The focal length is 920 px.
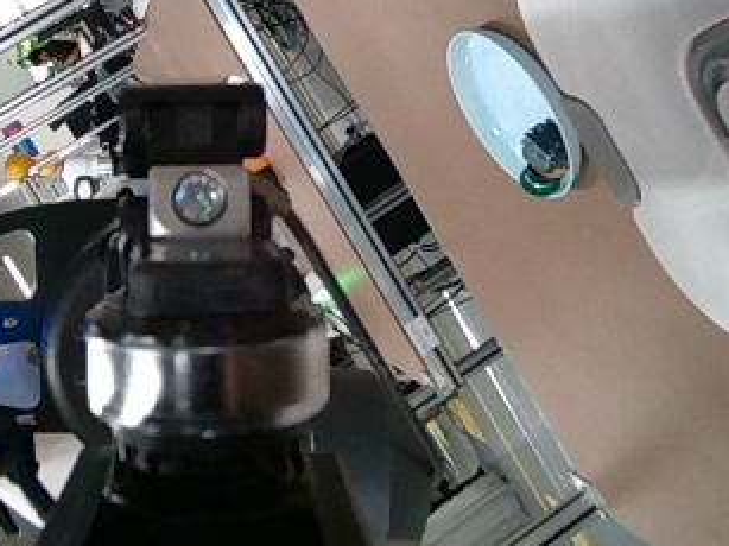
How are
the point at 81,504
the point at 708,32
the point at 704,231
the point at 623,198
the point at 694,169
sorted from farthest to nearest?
the point at 623,198 > the point at 704,231 > the point at 694,169 > the point at 708,32 > the point at 81,504

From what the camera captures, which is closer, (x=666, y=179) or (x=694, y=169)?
(x=694, y=169)

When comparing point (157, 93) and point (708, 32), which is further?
point (708, 32)

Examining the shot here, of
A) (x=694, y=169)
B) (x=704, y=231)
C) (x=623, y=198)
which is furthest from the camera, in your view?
(x=623, y=198)

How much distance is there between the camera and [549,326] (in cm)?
119.9

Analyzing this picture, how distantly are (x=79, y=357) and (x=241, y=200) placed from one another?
11.3 centimetres

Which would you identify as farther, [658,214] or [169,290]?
[658,214]

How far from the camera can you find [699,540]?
1196 millimetres

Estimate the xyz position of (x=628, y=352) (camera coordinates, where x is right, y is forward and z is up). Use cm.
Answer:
(28.1, 103.1, -8.2)

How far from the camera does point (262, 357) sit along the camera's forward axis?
0.459 feet

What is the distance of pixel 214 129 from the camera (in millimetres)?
151

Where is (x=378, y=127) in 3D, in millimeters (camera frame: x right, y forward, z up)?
(19, 1317, 211)

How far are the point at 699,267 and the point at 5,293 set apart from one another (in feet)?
1.05

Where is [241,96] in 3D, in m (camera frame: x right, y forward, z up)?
(-0.021, 0.153, 0.030)

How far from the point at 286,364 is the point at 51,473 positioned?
138mm

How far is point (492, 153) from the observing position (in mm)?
938

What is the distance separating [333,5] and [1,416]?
39.74 inches

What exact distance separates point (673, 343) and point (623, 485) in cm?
47.0

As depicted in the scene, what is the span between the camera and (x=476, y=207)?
1173mm

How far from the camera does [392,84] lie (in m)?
1.16

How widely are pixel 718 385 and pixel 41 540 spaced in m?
0.85

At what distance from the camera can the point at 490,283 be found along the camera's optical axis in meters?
1.31

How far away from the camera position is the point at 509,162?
928 millimetres
